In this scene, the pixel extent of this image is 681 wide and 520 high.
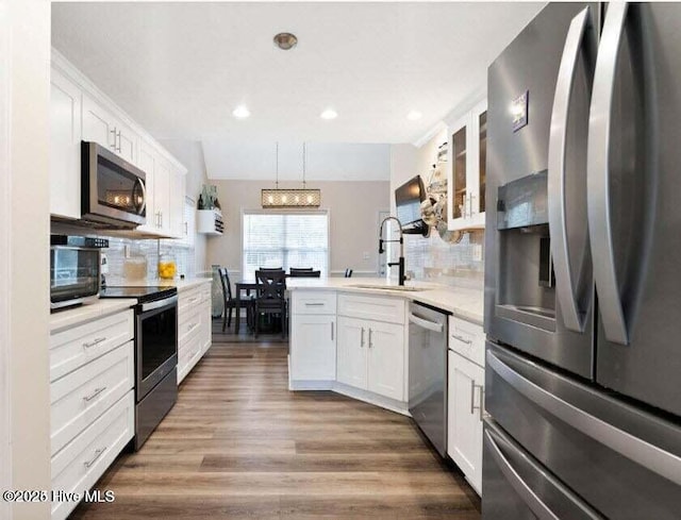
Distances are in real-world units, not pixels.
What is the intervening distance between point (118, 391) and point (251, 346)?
2.98 metres

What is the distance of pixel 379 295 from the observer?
287 centimetres

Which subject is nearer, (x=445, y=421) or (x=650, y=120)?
(x=650, y=120)

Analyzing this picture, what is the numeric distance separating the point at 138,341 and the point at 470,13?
2.45m

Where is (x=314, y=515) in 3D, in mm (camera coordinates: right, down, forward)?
(-112, 1100, 1700)

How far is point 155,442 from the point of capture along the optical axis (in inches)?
92.5

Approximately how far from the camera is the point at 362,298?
3.02m

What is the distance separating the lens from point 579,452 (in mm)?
789

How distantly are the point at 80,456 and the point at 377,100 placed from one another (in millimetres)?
2773

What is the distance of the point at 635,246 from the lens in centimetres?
65

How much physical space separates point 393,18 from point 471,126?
909 mm

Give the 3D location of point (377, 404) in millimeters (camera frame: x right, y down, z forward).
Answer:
(275, 1083, 2953)

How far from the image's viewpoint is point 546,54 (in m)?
0.89

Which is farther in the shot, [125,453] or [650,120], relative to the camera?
[125,453]

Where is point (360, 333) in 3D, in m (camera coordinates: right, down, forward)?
(0.15, 0.56, 3.04)

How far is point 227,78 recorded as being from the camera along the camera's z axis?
2578 mm

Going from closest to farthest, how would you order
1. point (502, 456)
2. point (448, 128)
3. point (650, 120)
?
point (650, 120) < point (502, 456) < point (448, 128)

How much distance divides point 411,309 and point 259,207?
19.0ft

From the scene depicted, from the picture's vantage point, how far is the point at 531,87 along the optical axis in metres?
0.95

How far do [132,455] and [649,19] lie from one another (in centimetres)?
271

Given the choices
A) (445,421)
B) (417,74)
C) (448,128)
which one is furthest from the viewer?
(448,128)

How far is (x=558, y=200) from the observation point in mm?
758

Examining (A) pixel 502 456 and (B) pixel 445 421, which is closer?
(A) pixel 502 456
